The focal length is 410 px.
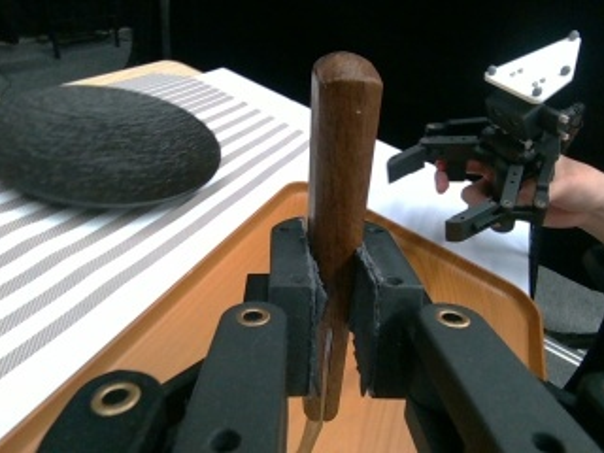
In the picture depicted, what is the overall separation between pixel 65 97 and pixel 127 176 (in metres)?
0.14

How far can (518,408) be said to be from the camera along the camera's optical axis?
0.173 feet

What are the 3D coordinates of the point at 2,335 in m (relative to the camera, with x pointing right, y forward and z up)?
(-0.175, 0.232, -0.063)

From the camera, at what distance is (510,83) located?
12.89 inches

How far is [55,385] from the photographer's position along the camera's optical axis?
221 mm

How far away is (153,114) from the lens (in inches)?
17.49

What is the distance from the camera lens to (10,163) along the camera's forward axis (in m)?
0.32

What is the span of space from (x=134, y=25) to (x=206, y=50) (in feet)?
1.10

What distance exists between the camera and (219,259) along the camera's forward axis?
0.32 meters

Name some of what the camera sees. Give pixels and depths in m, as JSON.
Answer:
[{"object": "wooden tray", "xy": [457, 274], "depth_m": 0.399}]

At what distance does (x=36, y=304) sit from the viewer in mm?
253

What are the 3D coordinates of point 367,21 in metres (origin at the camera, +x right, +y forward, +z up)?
(0.162, 1.026, 0.512)

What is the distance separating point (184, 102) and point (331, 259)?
48.5 cm

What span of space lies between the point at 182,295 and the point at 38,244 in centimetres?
11.1

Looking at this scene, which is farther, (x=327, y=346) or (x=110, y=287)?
(x=110, y=287)

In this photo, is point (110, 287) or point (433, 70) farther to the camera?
point (433, 70)

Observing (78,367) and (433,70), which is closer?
(78,367)

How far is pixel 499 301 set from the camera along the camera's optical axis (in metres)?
0.39
